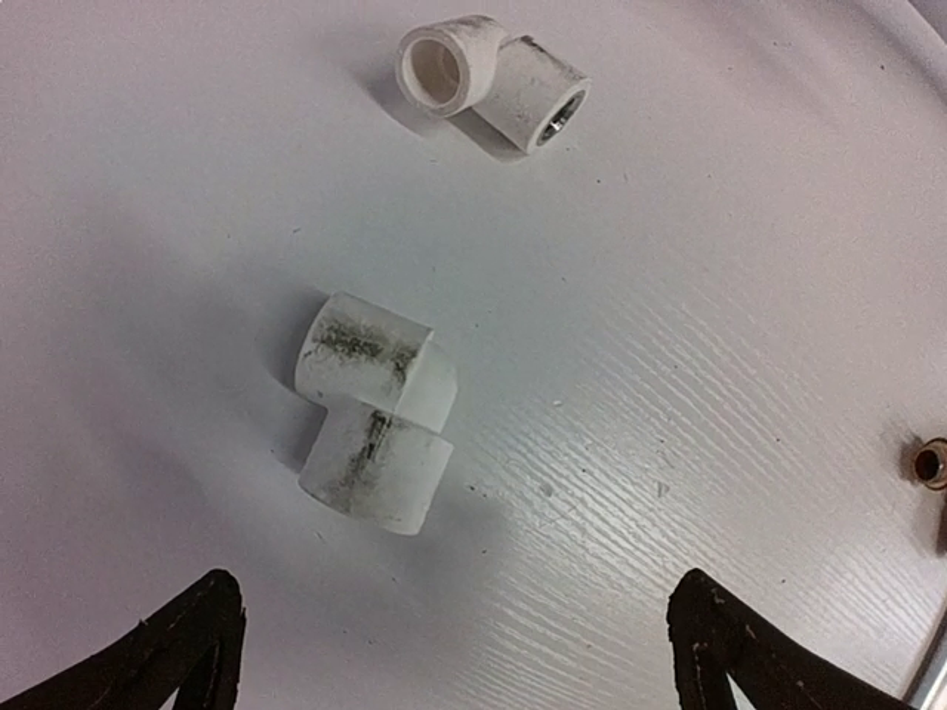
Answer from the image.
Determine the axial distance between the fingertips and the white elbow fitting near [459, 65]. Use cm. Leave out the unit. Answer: 10.9
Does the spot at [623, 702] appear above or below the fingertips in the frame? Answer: below
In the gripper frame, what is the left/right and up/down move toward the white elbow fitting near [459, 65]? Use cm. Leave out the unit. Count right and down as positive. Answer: [-0.1, -10.6]
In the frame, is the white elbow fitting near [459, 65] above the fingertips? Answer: yes
